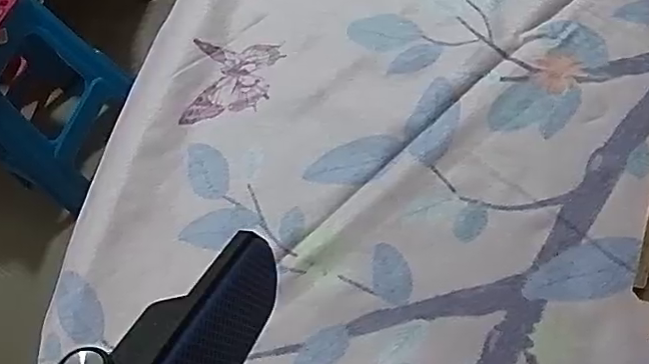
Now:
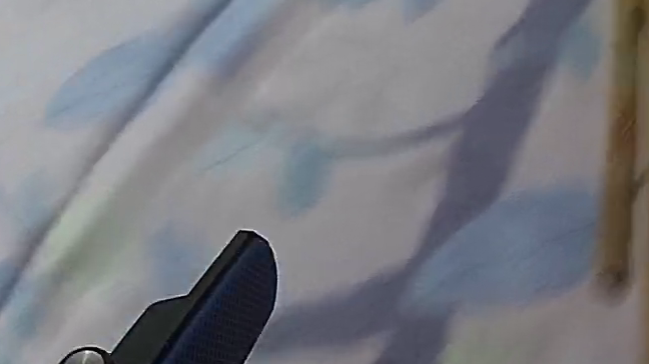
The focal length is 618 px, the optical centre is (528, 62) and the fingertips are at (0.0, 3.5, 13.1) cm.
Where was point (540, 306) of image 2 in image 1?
[594, 304]
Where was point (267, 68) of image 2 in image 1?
[453, 163]
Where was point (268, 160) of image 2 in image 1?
[448, 213]
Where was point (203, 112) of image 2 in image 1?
[412, 184]
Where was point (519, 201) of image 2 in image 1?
[593, 243]
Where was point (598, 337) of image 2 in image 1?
[627, 325]
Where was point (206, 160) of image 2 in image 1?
[410, 210]
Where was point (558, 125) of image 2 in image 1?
[621, 203]
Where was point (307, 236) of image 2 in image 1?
[468, 256]
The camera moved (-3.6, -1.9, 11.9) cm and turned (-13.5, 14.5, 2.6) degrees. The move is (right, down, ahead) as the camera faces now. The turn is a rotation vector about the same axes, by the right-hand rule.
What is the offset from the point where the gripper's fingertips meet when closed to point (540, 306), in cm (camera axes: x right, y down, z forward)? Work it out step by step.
Match in image 1: (594, 304)
Lens distortion: significant, but it mostly cancels in the depth
With the camera's turn undone = (594, 304) rotated by (13.5, -14.5, -2.6) degrees = (444, 148)
Disparity in y = 148 − 306 = -158 px
Pixels from centre = 148 − 62 = 86 px
Depth = (focal length × move down − pixels from centre × move ahead) / disparity = (618 × (-1.9) − 86 × 11.9) / (-158) = (-1174.2 − 1023.4) / (-158) = -2197.6 / (-158) = 13.9 cm
Right of the camera ≈ 0.3 cm
Down from the camera ≈ 5.8 cm
From the fingertips = (right, down, depth) − fingertips = (0.3, 5.8, 13.9) − (0.0, 3.5, 13.1) = (0.3, 2.3, 0.8) cm
Between the fingers? no
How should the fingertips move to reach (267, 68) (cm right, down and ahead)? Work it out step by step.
Match in image 1: (453, 163)
Lens distortion: significant, but it mostly cancels in the depth
With the camera's turn undone = (453, 163) rotated by (13.5, -14.5, -2.6) degrees = (288, 25)
Disparity in y = 25 − 68 = -43 px
Pixels from centre = 25 − 62 = -37 px
Depth = (focal length × move down − pixels from centre × move ahead) / disparity = (618 × (-1.9) − (-37) × 11.9) / (-43) = (-1174.2 − (-440.3)) / (-43) = -733.9 / (-43) = 17.1 cm
Right of the camera ≈ -7.7 cm
Down from the camera ≈ 0.2 cm
From the fingertips = (right, down, depth) − fingertips = (-7.7, 0.2, 17.1) − (0.0, 3.5, 13.1) = (-7.7, -3.3, 4.0) cm
Between the fingers? no
